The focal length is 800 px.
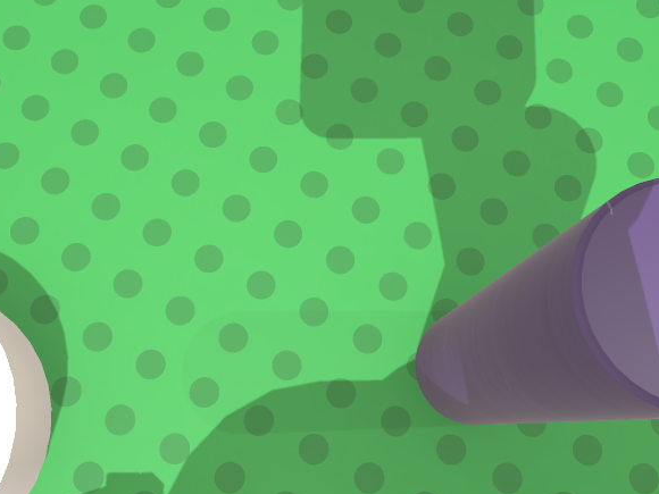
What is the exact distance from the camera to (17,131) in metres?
0.148

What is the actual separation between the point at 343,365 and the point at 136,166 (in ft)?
0.174

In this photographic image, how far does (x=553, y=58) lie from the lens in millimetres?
158

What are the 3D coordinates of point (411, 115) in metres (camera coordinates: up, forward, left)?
(0.025, 0.153, -0.016)

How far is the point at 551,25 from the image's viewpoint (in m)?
0.159

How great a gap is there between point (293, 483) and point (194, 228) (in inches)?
1.91

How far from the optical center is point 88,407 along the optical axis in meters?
0.137

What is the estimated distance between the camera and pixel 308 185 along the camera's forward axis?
0.488ft

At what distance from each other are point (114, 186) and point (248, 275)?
0.030 m

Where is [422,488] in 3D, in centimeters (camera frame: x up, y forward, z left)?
(-4.2, 13.8, -1.6)

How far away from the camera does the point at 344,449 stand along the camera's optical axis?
138 mm

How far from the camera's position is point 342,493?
0.137 meters

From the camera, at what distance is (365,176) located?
15.0cm

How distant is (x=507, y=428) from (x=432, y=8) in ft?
0.269

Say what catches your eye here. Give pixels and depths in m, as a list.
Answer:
- cylinder [624,317]: 0.065 m
